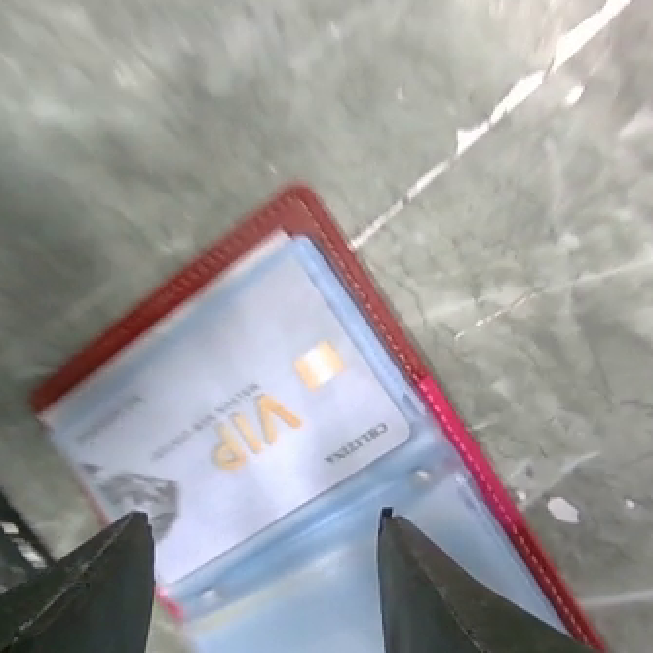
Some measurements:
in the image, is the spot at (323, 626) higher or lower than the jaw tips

lower

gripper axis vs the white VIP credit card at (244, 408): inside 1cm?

no

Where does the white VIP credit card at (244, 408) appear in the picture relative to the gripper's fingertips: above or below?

above

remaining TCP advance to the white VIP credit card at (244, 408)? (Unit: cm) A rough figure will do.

5cm

